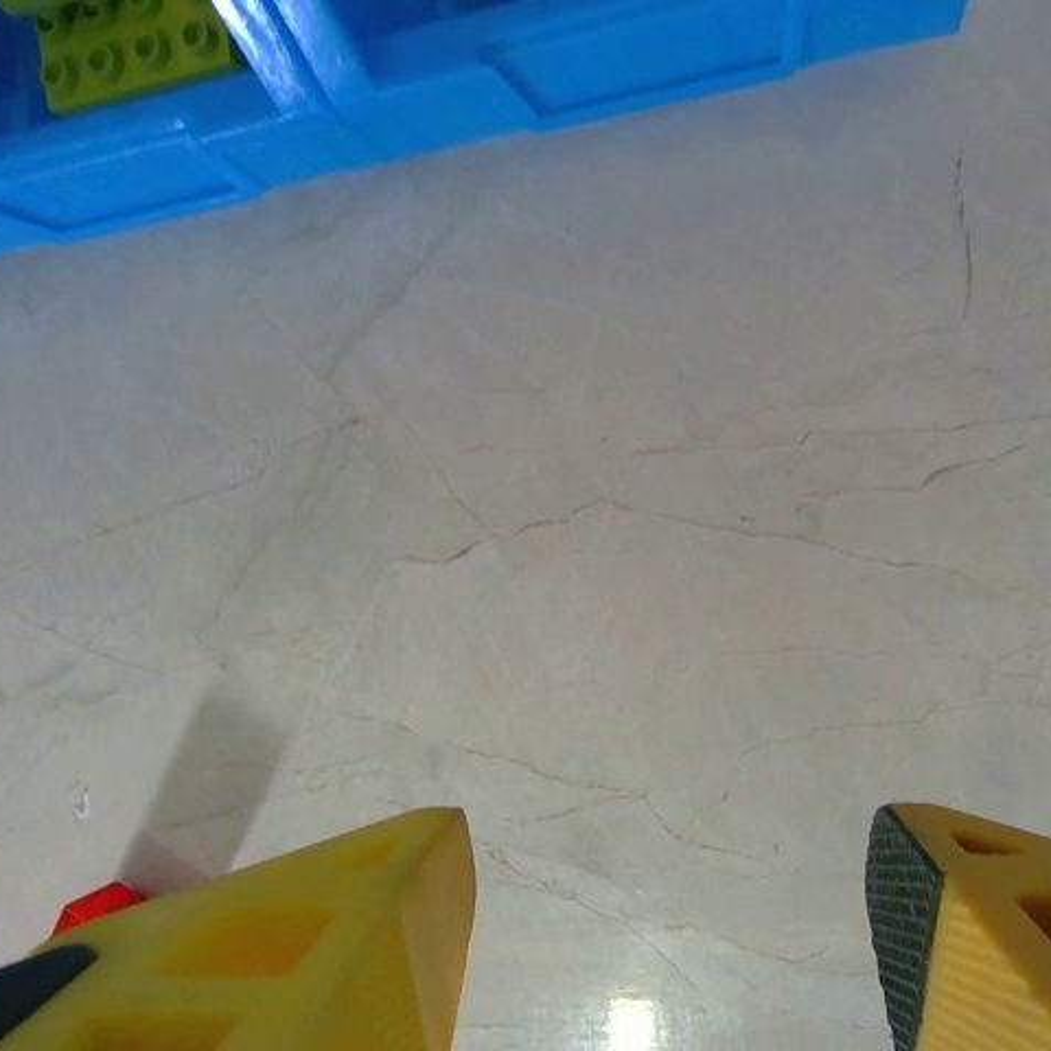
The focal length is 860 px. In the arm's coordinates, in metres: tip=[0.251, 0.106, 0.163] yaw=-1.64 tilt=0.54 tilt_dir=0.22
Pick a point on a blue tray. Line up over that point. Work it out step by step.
Blue tray: at (353, 82)
Going straight down, the gripper lands at: (759, 681)
Error right in the image ≈ -0.089 m
Error up in the image ≈ 0.147 m
Image right, in the arm's axes = (cos(yaw), sin(yaw)) = (cos(-1.64), sin(-1.64)) = (-0.069, -0.998)
Image up, in the arm's axes = (-sin(yaw), cos(yaw)) = (0.998, -0.069)
Move = error right × image right + error up × image up = -0.089 × (-0.069, -0.998) + 0.147 × (0.998, -0.069) = (0.153, 0.079) m
Target = tip + move = (0.251, 0.106) + (0.153, 0.079) = (0.404, 0.185) m
Distance to move = √(0.153² + 0.079²) = 0.172 m
Lined up before moving (within 0.02 m)? 0.172 ≥ 0.02, so no
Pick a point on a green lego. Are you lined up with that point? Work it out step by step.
Green lego: at (106, 49)
Going straight down, the gripper lands at: (759, 681)
Error right in the image ≈ -0.187 m
Error up in the image ≈ 0.187 m
Image right, in the arm's axes = (cos(yaw), sin(yaw)) = (cos(-1.64), sin(-1.64)) = (-0.069, -0.998)
Image up, in the arm's axes = (-sin(yaw), cos(yaw)) = (0.998, -0.069)
Move = error right × image right + error up × image up = -0.187 × (-0.069, -0.998) + 0.187 × (0.998, -0.069) = (0.200, 0.174) m
Target = tip + move = (0.251, 0.106) + (0.200, 0.174) = (0.451, 0.280) m
Distance to move = √(0.200² + 0.174²) = 0.265 m
Lined up (within 0.02 m)? 0.265 ≥ 0.02, so no
